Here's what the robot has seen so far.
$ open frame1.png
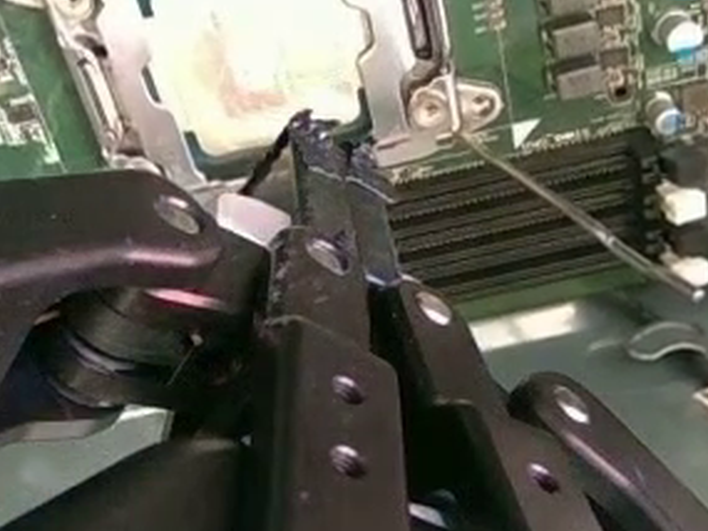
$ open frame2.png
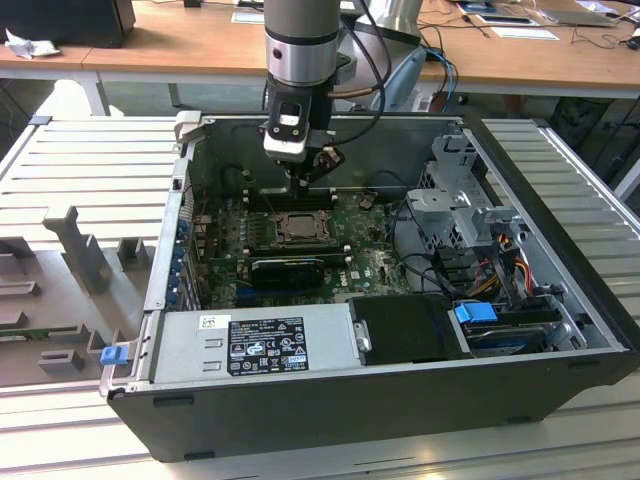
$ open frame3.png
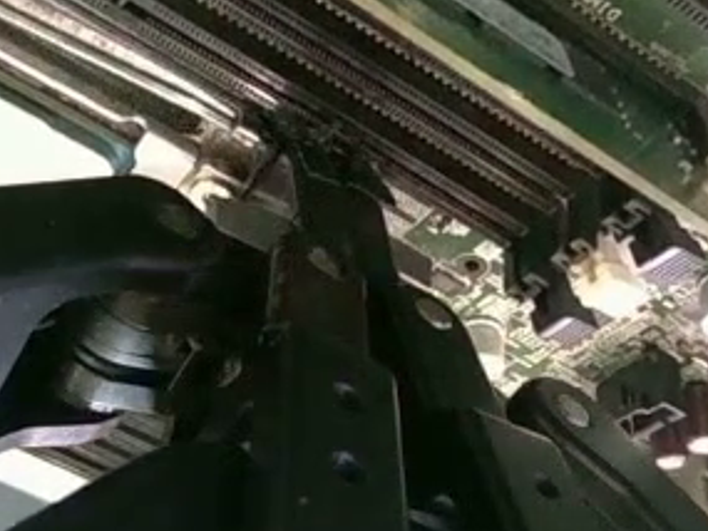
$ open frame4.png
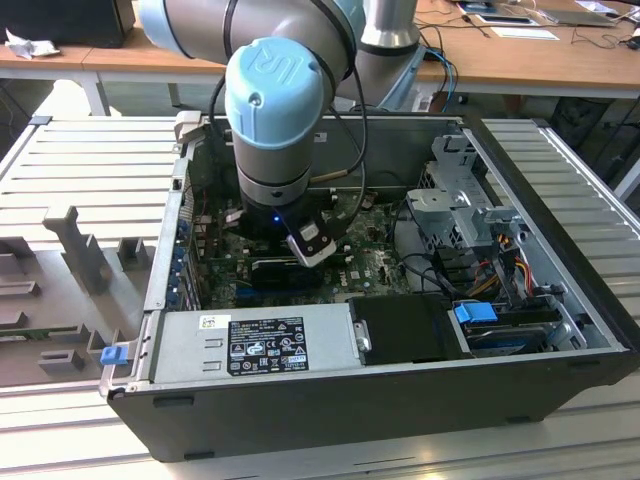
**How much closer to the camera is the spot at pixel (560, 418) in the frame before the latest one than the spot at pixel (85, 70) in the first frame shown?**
97 millimeters

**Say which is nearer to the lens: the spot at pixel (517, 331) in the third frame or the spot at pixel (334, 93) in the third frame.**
the spot at pixel (334, 93) in the third frame

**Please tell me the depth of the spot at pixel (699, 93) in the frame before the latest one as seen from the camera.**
140 millimeters

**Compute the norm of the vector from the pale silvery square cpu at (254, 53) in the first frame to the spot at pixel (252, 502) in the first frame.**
152 millimeters

